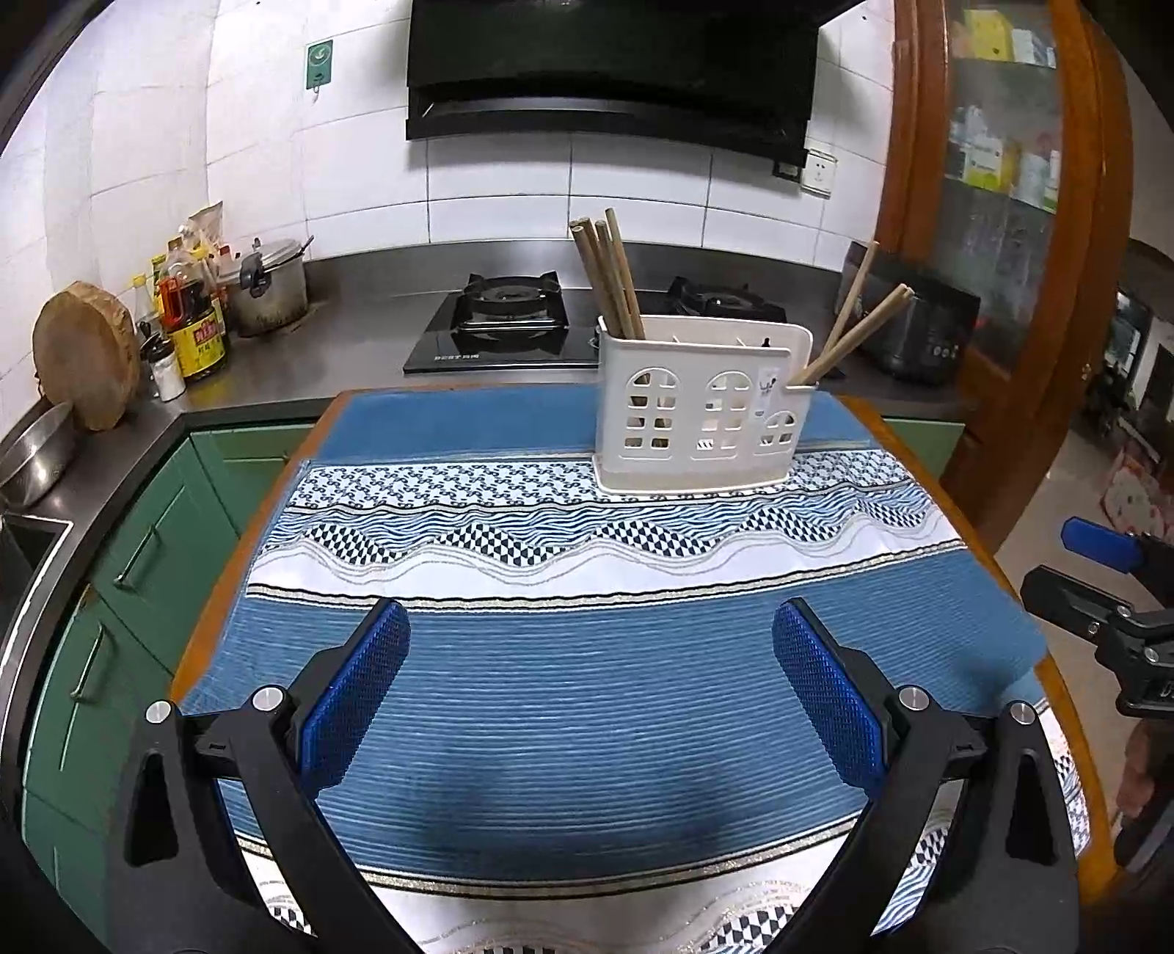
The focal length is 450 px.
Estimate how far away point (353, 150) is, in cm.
73.4
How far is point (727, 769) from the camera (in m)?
0.210
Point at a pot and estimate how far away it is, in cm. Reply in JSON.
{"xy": [266, 293], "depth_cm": 72.4}
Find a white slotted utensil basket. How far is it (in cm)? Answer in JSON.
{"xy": [698, 409], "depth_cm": 34.9}
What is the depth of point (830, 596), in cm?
30.8
